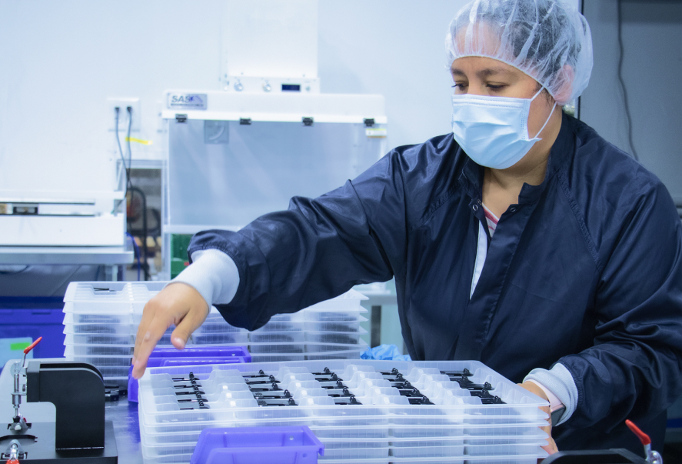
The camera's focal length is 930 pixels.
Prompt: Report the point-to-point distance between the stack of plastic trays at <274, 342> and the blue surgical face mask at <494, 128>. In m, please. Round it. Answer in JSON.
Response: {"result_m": 0.4}

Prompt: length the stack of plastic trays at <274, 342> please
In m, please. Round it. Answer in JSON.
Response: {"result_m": 0.4}

